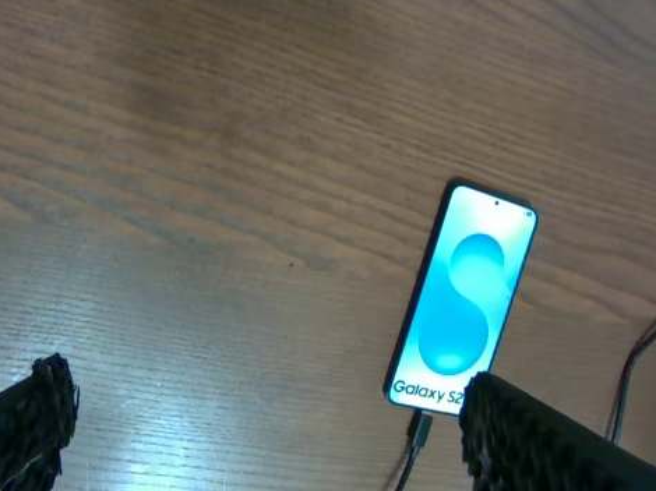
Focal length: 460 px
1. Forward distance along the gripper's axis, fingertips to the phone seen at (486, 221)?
21.4 cm
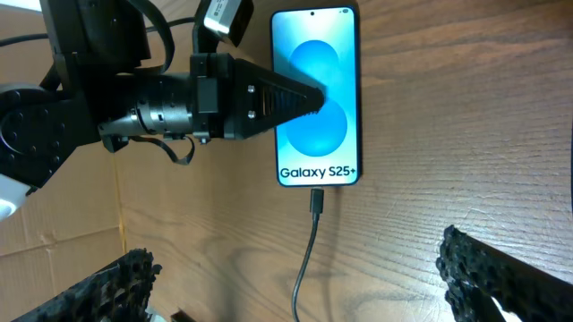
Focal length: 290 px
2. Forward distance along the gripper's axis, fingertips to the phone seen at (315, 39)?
20.7 cm
